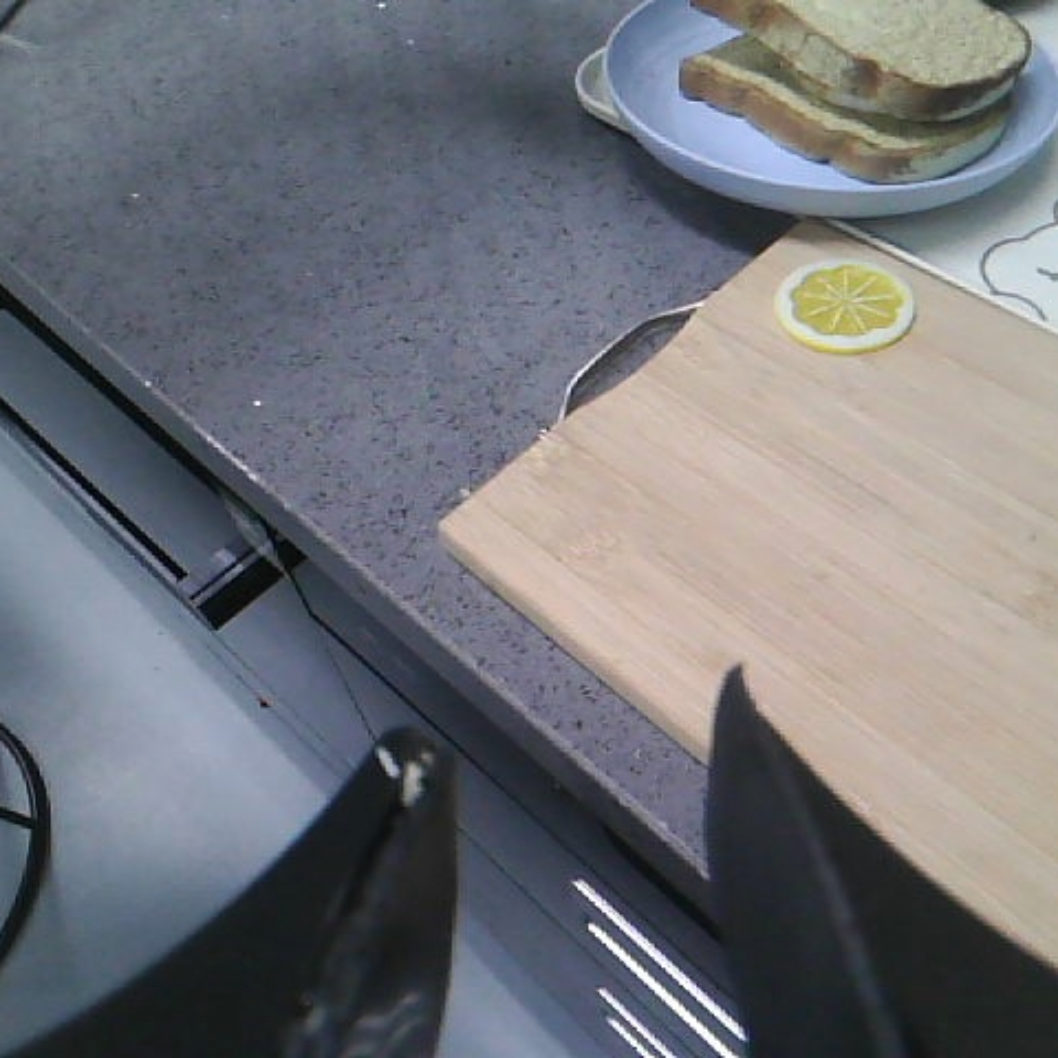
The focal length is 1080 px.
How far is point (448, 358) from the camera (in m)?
0.496
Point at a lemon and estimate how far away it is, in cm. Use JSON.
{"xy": [840, 307], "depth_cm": 46.6}
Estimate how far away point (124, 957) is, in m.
1.146
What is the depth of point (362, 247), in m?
0.548
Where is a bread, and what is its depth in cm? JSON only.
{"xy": [743, 78], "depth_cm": 54.1}
